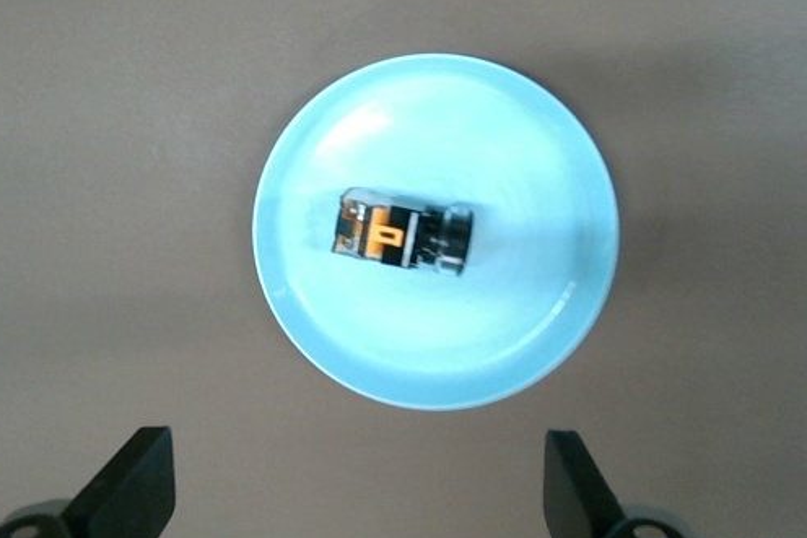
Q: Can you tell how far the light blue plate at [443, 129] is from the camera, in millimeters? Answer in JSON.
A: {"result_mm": 319}
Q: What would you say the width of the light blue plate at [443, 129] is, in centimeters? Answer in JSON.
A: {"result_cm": 18.4}
